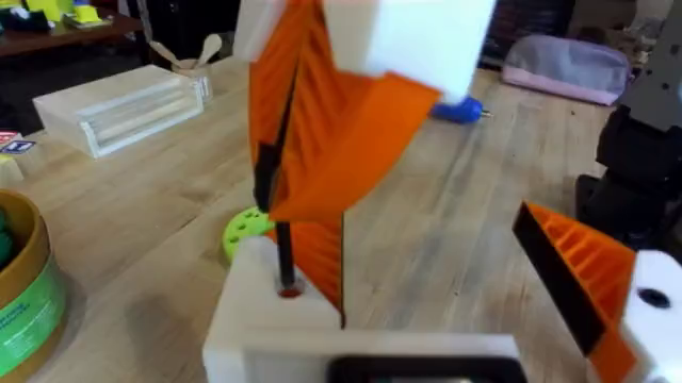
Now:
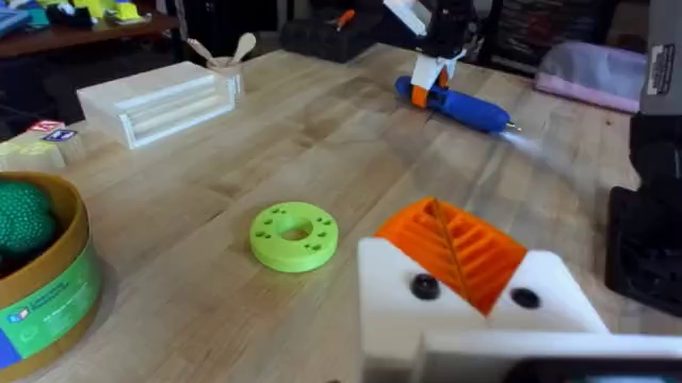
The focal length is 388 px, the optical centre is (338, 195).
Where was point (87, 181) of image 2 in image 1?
[49, 193]
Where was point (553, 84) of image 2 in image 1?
[519, 77]
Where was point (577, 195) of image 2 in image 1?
[545, 184]
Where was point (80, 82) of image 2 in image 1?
[37, 90]
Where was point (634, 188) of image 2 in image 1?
[599, 175]
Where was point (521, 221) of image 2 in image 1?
[493, 213]
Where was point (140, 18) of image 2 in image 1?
[100, 21]
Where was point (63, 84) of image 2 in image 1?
[19, 92]
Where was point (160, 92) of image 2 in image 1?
[123, 97]
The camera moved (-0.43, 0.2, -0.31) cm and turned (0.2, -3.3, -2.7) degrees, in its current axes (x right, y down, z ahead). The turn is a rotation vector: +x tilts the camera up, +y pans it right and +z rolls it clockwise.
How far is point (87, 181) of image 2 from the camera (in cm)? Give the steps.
Match in image 1: (49, 193)
Lens distortion: small
Without the rotation = (49, 193) rotated by (-0.2, 3.3, 2.7) degrees = (83, 182)
Disparity in x = 83 - 87 = -4 px, too small to triangulate
Estimated depth ~ 47.4 cm
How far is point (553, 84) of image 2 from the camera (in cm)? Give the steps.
Match in image 1: (519, 77)
Lens distortion: small
Without the rotation = (519, 77) rotated by (-0.2, 3.3, 2.7) degrees = (552, 84)
Disparity in x = 552 - 553 = -1 px, too small to triangulate
Estimated depth ~ 78.9 cm
